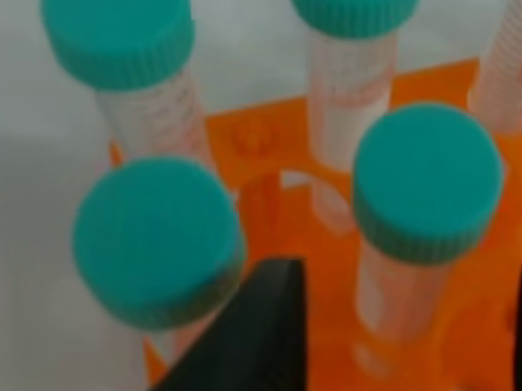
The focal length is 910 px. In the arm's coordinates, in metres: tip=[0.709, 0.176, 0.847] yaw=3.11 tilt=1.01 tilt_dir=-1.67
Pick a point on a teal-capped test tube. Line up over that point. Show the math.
Teal-capped test tube: at (421, 199)
Where the gripper would land: (416, 317)
Gap right in the picture ≈ -0.001 m
Gap up in the picture ≈ 0.009 m
Picture right, in the arm's axes = (cos(yaw), sin(yaw)) = (cos(3.11), sin(3.11)) = (-1.000, 0.032)
Picture up, in the arm's axes = (-sin(yaw), cos(yaw)) = (-0.032, -1.000)
Move = gap right × picture right + gap up × picture up = -0.001 × (-1.000, 0.032) + 0.009 × (-0.032, -1.000) = (0.001, -0.009) m
New position = tip + move = (0.709, 0.176) + (0.001, -0.009) = (0.710, 0.167) m
Length of the move = √(0.001² + (-0.009)²) = 0.009 m
Lined up to begin with (within 0.02 m)? 0.009 < 0.02, so yes
